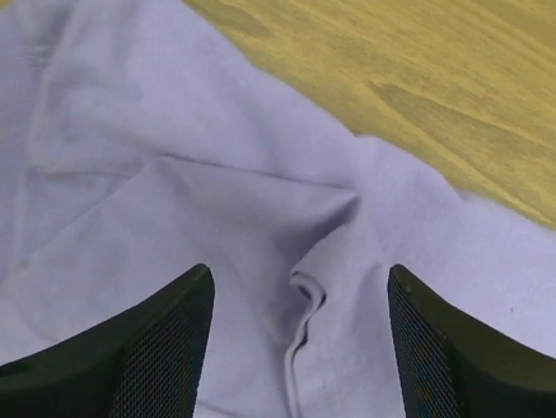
(1) Looking at this photo, what's the depth of the point at (0,268) in mm?
Solution: ~215 mm
(2) Looking at this photo, what's the depth of the puckered ridge near (300,335) in mm?
Solution: ~226 mm
(3) Looking at this photo, what's the depth of the point at (505,175) in mm?
Solution: ~232 mm
(4) Looking at this photo, what's the depth of the point at (101,140) in mm?
Solution: ~209 mm
(5) Looking at this photo, what's the depth of the point at (195,29) in mm?
Solution: ~209 mm
(6) Looking at this photo, what's the depth of the point at (148,382) in mm?
Solution: ~95 mm
(7) How far does the point at (372,3) lie from the point of view of this shot in mm?
Solution: ~222 mm
